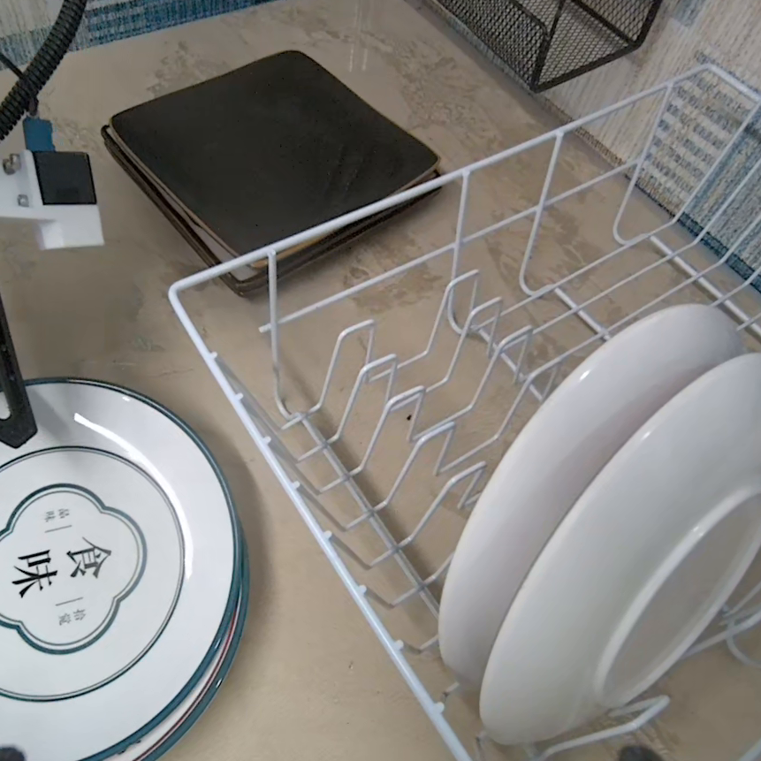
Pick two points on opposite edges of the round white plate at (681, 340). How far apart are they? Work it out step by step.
Real size ≈ 16.0 cm
Edge pixels: (438, 633), (701, 305)
Size in pixels = sqrt((701 - 438)^2 + (633 - 305)^2) = 420 px
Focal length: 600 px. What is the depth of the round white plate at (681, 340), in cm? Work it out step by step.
Depth = focal length * real size / size in pixels = 600 * 16.0 / 420 = 22.9 cm
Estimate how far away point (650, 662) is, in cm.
26.3
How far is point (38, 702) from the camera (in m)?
0.306
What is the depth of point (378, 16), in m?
0.675
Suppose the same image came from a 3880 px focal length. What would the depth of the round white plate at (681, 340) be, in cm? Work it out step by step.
Depth = focal length * real size / size in pixels = 3880 * 16.0 / 420 = 147.8 cm
